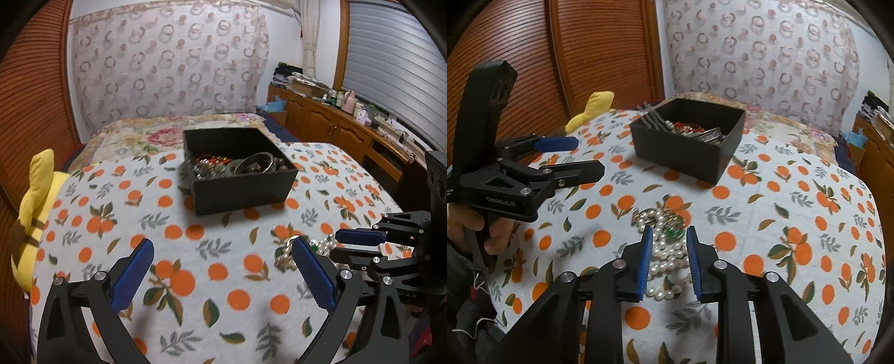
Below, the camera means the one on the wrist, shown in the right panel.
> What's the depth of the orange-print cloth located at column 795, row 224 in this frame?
15.1 centimeters
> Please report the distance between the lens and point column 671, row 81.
201.2 centimeters
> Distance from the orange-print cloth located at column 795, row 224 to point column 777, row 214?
2.5 centimeters
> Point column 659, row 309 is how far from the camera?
11.4 centimeters
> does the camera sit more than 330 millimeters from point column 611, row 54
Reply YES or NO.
YES
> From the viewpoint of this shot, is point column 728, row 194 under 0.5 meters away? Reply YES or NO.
YES
